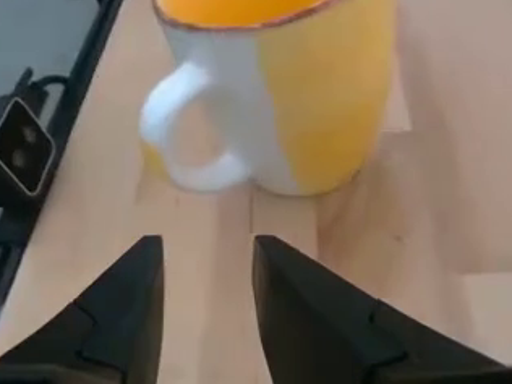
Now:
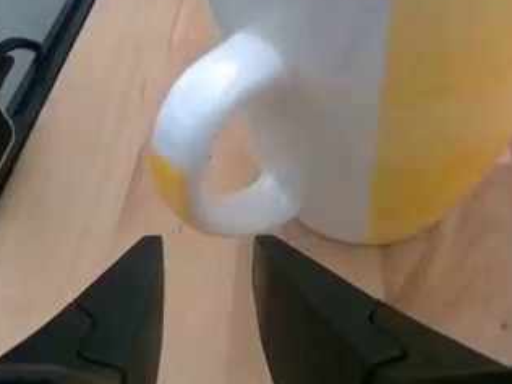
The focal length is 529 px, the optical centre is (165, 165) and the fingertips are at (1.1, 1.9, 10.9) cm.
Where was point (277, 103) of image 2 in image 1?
[216, 105]
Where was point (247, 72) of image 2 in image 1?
[188, 86]
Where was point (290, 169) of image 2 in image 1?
[234, 143]
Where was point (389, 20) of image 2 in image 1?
[258, 52]
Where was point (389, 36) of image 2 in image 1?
[260, 59]
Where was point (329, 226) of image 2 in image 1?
[275, 184]
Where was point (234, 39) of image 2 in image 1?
[180, 68]
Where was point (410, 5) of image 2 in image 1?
[268, 43]
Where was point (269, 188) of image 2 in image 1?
[230, 161]
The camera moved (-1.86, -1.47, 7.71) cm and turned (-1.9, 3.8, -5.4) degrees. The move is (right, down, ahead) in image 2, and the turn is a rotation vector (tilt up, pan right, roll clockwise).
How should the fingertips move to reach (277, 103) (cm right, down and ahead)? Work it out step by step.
Match in image 1: (216, 105)
Lens distortion: small
Corrected for the turn = (216, 105) rotated by (1.9, -3.8, 5.4) degrees = (187, 91)
Shift in x = 187 - 277 = -90 px
Pixels from centre = 187 - 165 = 22 px
Depth = (focal length * move right - pixels from centre * move ahead) / shift = (529 * (-1.86) - 22 * 7.71) / (-90) = (-983.94 - 169.62) / (-90) = -1153.56 / (-90) = 12.8 cm
Right of the camera = (x - centre x) * depth / focal length = (277 - 165) * 12.8 / 529 = 2.7 cm
Down from the camera = (y - centre y) * depth / focal length = (103 - 165) * 12.8 / 529 = -1.5 cm
From the fingertips = (right, down, depth) - fingertips = (2.7, -1.5, 12.8) - (1.1, 1.9, 10.9) = (1.6, -3.4, 1.9) cm
Between the fingers? no
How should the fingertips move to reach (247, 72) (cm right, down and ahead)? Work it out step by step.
Match in image 1: (188, 86)
Lens distortion: small
Corrected for the turn = (188, 86) rotated by (1.9, -3.8, 5.4) degrees = (161, 69)
Shift in x = 161 - 247 = -86 px
Pixels from centre = 161 - 165 = -4 px
Depth = (focal length * move right - pixels from centre * move ahead) / shift = (529 * (-1.86) - (-4) * 7.71) / (-86) = (-983.94 - (-30.84)) / (-86) = -953.1 / (-86) = 11.1 cm
Right of the camera = (x - centre x) * depth / focal length = (247 - 165) * 11.1 / 529 = 1.7 cm
Down from the camera = (y - centre y) * depth / focal length = (72 - 165) * 11.1 / 529 = -2.0 cm
From the fingertips = (right, down, depth) - fingertips = (1.7, -2.0, 11.1) - (1.1, 1.9, 10.9) = (0.6, -3.9, 0.2) cm
Between the fingers? no
